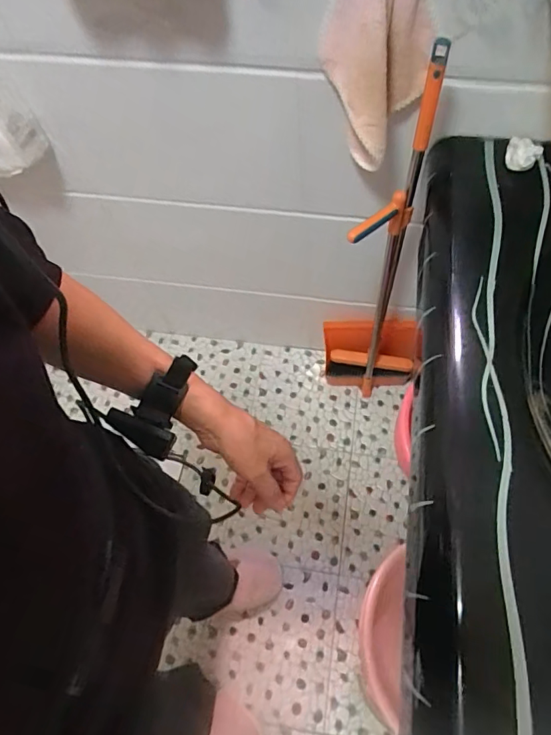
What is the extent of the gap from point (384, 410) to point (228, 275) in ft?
1.87

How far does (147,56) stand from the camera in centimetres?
69.8

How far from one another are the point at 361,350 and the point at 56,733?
1.00 m

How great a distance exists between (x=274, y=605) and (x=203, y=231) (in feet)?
2.90

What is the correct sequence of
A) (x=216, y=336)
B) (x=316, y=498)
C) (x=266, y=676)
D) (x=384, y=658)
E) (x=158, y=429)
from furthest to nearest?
(x=216, y=336), (x=316, y=498), (x=266, y=676), (x=384, y=658), (x=158, y=429)

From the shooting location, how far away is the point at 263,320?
4.400 feet

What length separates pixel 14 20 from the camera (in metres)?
0.69

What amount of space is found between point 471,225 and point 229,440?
22.35 inches

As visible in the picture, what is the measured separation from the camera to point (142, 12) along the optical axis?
0.65m

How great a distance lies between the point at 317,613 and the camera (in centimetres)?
116.0

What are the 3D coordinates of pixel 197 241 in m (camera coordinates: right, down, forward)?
(-0.181, -0.300, 1.110)

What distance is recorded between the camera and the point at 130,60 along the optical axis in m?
0.71

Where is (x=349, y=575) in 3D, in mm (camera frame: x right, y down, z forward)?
(180, 491, 1184)

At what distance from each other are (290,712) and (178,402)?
92.6cm

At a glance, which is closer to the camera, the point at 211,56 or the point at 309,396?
the point at 211,56

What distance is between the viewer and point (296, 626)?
1154mm

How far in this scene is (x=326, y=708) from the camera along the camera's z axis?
107.9cm

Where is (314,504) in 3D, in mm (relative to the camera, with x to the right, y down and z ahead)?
(103, 346, 1258)

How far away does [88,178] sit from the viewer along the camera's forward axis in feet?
3.07

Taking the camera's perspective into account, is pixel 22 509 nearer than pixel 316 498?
Yes

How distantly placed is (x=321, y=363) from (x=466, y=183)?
766mm

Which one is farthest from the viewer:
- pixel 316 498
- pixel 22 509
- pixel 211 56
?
pixel 316 498
